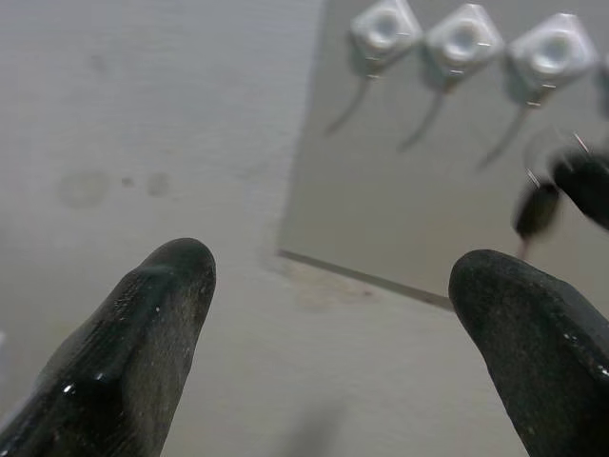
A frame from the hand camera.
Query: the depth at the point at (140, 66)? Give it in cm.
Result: around 38.6 centimeters
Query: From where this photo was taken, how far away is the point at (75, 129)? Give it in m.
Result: around 0.427 meters
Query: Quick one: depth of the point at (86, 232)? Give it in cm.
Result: around 45.2 centimeters
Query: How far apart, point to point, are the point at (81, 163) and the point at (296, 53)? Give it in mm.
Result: around 276 millimeters
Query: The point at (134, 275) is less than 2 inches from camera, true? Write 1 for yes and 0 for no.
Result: 0
